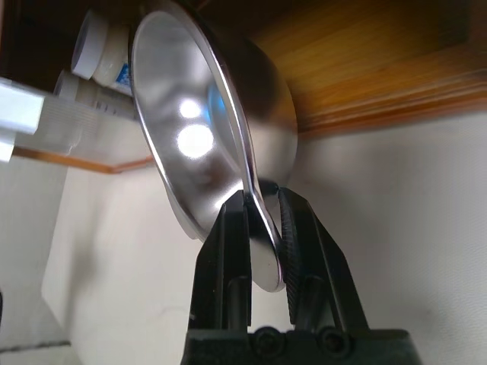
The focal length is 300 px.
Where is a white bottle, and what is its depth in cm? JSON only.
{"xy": [100, 55], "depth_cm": 25.7}
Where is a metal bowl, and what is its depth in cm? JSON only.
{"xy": [214, 100], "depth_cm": 19.0}
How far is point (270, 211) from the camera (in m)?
0.102
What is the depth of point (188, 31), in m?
0.090
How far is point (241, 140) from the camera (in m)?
0.084
